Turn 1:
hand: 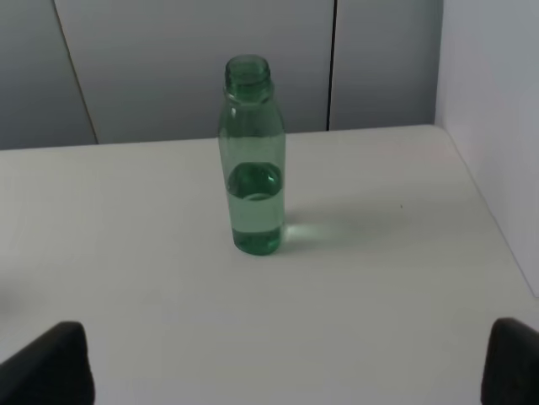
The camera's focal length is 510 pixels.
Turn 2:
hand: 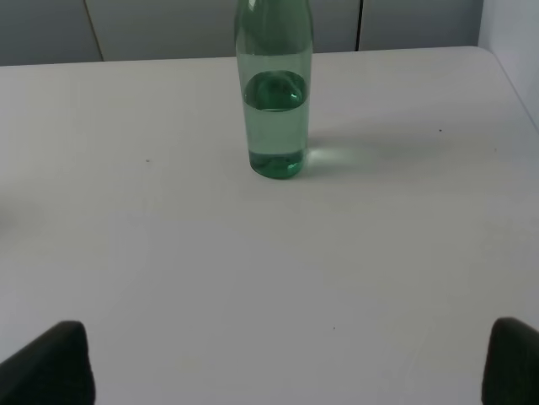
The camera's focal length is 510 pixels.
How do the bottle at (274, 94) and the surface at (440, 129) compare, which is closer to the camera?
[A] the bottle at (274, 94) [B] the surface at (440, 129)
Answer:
[A] the bottle at (274, 94)
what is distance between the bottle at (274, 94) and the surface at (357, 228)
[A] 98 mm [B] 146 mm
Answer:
[B] 146 mm
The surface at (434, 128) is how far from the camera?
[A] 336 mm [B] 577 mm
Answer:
[B] 577 mm
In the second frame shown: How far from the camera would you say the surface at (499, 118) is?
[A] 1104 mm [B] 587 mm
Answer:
[B] 587 mm
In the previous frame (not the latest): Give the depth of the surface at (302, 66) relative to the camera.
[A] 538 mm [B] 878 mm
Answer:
[B] 878 mm
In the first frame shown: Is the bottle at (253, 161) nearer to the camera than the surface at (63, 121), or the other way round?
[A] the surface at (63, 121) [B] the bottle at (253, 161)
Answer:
[B] the bottle at (253, 161)
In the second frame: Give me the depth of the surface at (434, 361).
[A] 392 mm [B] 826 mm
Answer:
[A] 392 mm
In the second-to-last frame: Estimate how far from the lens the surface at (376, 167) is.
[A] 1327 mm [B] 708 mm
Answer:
[B] 708 mm
